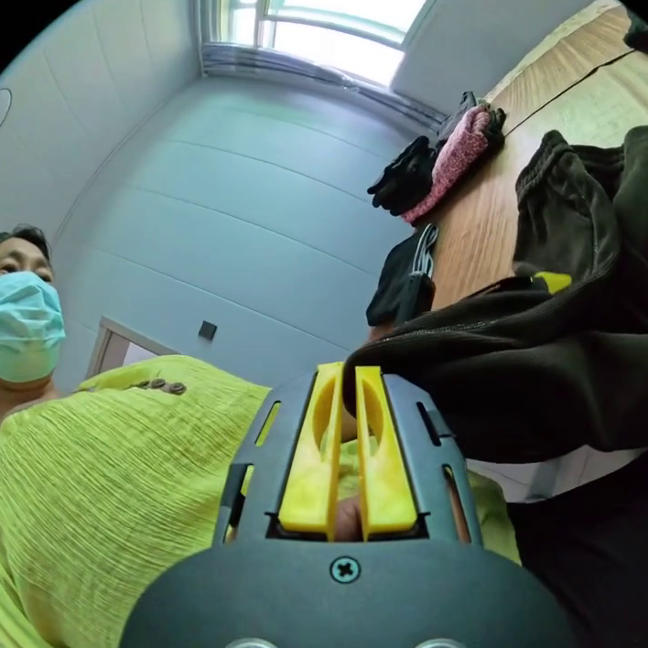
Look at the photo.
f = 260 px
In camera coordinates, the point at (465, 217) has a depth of 0.8 m.
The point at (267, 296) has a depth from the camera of 2.1 m.
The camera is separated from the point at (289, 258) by 2.2 m.
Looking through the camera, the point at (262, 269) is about 2.1 m away.
